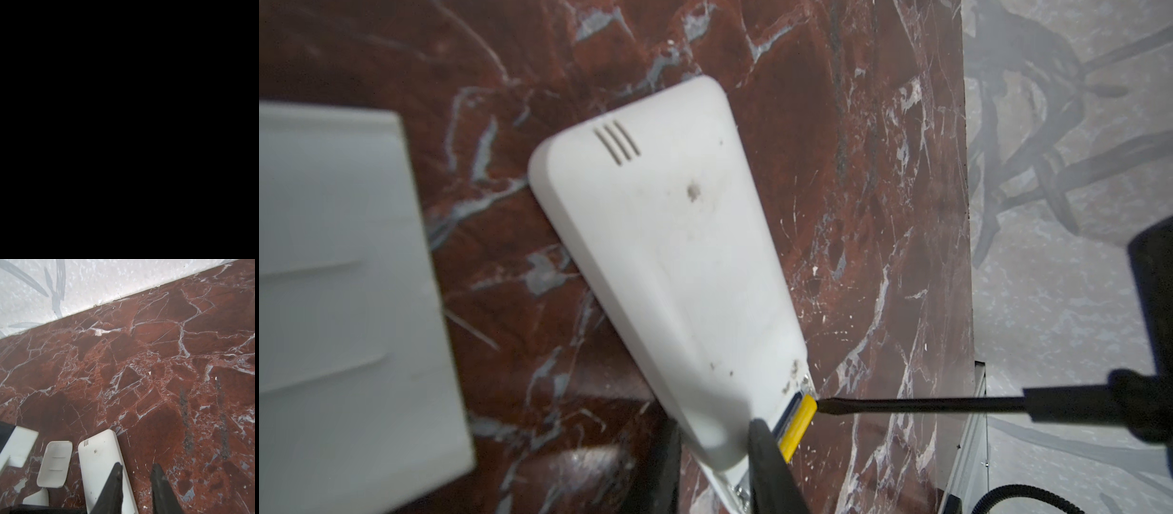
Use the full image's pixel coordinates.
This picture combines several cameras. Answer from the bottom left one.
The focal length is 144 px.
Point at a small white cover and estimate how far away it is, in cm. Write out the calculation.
Pixel: (54, 464)
Edge pixels: (42, 461), (68, 467)
Apparent size = sqrt((68 - 42)**2 + (467 - 461)**2) = 27 px
True size ~ 4.0 cm
Distance from the camera = focal length * true size / apparent size = 144 * 4.0 / 27 = 21.3 cm
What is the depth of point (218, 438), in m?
0.181
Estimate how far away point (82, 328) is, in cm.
35.4
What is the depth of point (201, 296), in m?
0.310
